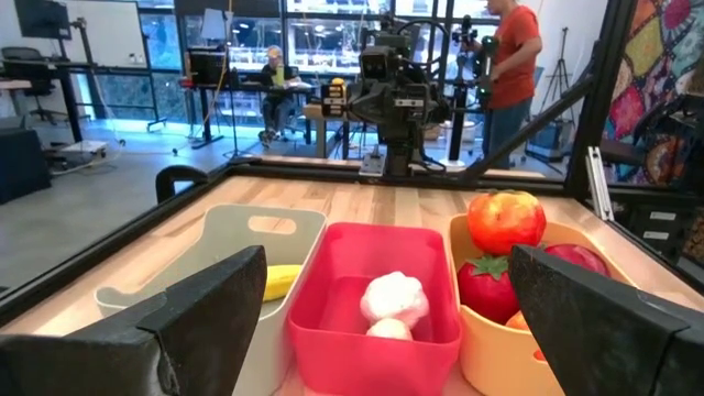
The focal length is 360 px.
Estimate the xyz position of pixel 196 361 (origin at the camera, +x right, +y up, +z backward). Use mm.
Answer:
(-31, -32, -70)

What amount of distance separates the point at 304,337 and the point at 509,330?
137 millimetres

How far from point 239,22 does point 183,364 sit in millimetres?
4272

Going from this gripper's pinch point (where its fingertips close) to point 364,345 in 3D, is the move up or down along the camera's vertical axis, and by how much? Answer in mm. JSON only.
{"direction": "down", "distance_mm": 79}

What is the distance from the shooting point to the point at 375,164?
0.80 m

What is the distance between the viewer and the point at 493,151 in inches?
28.97

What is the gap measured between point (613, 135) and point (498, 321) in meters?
3.22

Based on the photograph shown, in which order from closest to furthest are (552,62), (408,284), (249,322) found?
(249,322) → (408,284) → (552,62)

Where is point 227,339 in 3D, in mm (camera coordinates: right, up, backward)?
(-30, -32, -82)

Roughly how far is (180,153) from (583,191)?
154.27 inches

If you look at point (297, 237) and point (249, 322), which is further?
point (297, 237)

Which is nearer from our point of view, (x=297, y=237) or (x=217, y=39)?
(x=297, y=237)

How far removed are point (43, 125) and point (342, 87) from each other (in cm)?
469.0

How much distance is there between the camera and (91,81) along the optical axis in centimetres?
395.5

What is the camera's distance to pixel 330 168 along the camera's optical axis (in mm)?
799

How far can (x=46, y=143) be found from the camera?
3.50 m

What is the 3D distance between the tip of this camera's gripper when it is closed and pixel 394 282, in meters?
0.22

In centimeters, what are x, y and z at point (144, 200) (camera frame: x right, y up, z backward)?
(-164.0, 0.8, -275.5)

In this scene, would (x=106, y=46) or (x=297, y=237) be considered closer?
(x=297, y=237)

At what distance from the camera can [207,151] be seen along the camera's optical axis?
3873 millimetres

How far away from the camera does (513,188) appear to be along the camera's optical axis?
0.74 meters

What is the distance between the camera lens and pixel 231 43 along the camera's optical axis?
3.76m

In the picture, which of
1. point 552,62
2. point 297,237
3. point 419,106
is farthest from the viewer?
point 552,62

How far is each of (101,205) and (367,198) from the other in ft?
9.11

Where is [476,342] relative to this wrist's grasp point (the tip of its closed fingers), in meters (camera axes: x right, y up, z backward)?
(0.076, -0.081, -0.142)

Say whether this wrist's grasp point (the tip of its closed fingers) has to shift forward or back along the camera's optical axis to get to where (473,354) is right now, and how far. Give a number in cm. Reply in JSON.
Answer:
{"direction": "forward", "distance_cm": 15.2}

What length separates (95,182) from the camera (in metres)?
3.10
